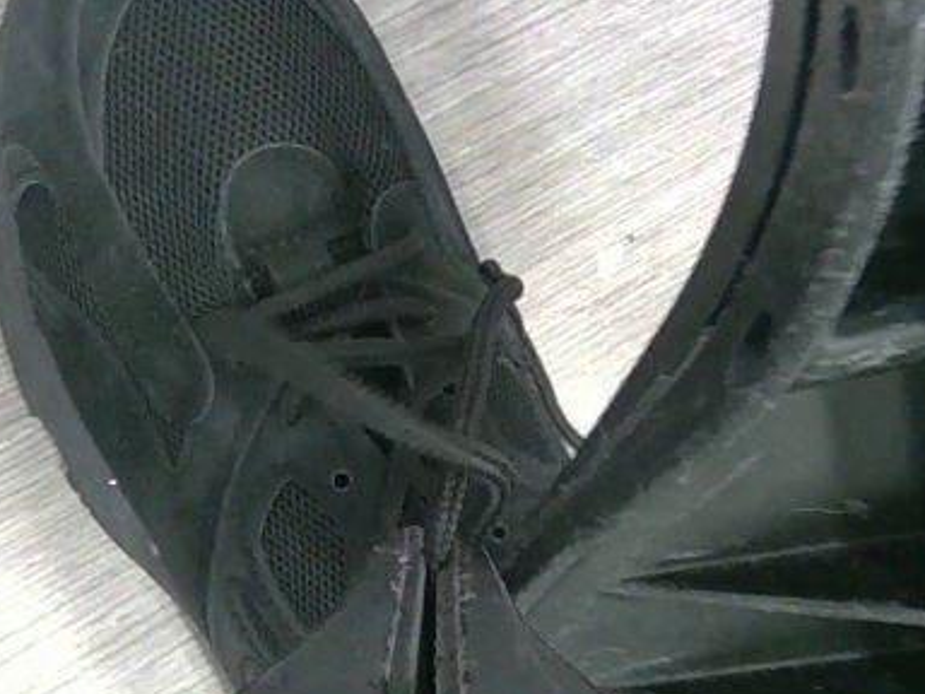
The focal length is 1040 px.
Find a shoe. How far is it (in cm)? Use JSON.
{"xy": [283, 381], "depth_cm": 20.0}
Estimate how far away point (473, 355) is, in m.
0.20
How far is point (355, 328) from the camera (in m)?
0.20
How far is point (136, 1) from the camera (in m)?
0.20
